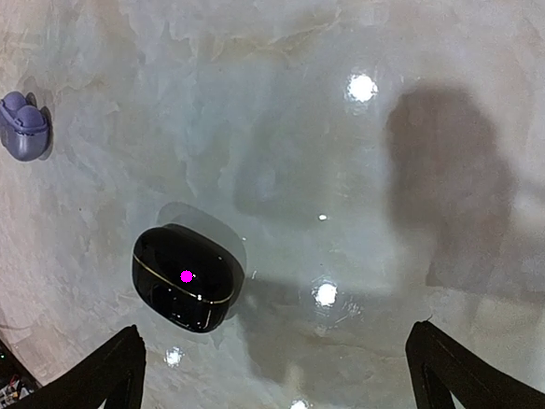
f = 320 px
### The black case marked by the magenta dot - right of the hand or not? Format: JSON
{"estimate": false}

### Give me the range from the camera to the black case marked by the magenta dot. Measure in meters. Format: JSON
{"estimate_m": 0.127}

